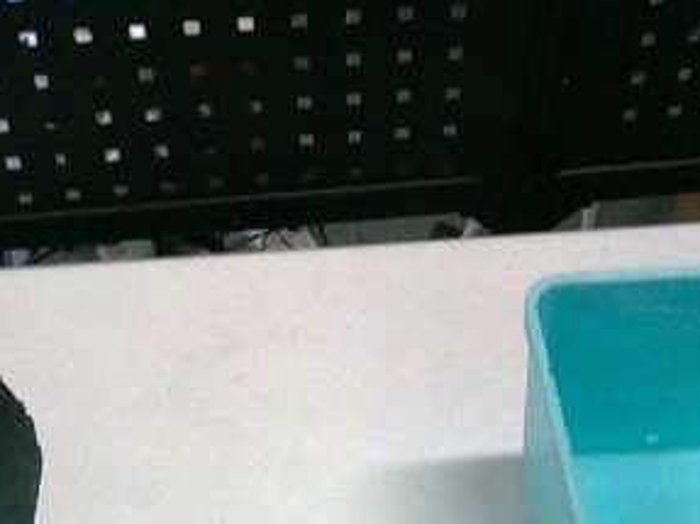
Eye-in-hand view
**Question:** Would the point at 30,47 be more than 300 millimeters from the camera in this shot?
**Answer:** yes

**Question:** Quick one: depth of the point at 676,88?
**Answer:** ~745 millimeters

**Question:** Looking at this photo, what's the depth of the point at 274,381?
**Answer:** ~415 millimeters

